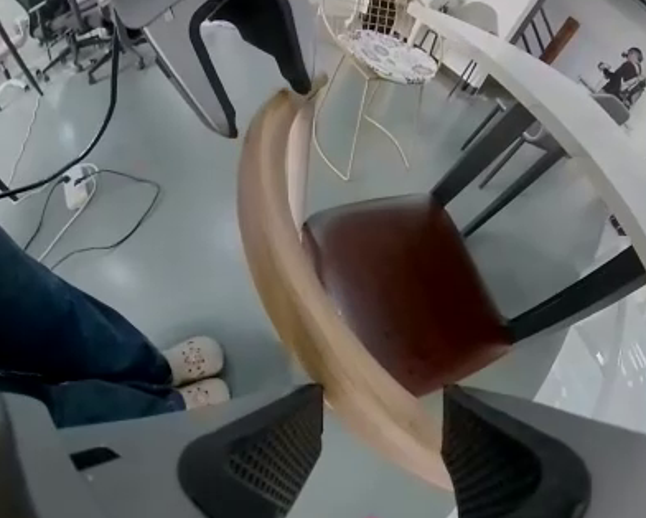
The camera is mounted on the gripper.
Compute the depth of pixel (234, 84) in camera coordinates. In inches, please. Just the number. 53.2
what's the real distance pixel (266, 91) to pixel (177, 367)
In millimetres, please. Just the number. 1459
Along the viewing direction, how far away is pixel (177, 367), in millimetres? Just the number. 623
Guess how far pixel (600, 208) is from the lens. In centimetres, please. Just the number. 140.2
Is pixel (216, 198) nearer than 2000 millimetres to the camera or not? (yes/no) yes
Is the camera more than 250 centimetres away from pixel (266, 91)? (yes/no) no
